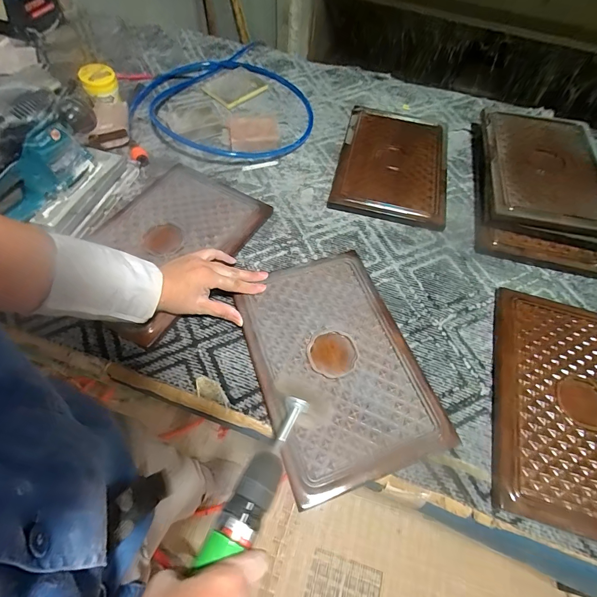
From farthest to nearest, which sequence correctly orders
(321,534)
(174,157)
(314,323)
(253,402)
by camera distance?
1. (321,534)
2. (174,157)
3. (314,323)
4. (253,402)

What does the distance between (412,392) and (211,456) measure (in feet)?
3.02

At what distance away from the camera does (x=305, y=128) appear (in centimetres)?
75.1

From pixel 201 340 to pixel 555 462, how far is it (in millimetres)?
470

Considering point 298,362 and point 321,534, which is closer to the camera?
point 298,362

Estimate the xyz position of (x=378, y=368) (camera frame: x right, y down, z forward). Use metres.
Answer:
(0.106, 0.092, 0.455)

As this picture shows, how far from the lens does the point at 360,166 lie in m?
0.69

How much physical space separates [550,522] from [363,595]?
879mm

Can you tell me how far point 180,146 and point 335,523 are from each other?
1.14m

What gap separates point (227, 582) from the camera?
0.27 meters

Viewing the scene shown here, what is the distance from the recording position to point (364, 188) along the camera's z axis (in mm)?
651

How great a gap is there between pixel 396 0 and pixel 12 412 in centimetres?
238.8

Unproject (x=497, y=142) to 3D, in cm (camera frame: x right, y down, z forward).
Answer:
(38.7, -30.3, 66.8)

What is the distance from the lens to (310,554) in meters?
1.04

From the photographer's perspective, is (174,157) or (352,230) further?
(174,157)

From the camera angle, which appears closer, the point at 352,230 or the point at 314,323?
the point at 314,323

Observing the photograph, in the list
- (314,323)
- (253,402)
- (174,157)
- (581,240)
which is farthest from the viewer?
(174,157)

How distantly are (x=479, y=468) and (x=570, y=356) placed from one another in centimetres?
21.4

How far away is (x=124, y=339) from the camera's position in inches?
18.76

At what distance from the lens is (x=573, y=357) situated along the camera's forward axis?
0.48 m

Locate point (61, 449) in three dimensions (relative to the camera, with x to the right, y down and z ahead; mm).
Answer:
(-153, 97, 222)

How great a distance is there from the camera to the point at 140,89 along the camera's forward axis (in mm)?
821

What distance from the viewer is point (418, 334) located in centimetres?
51.5
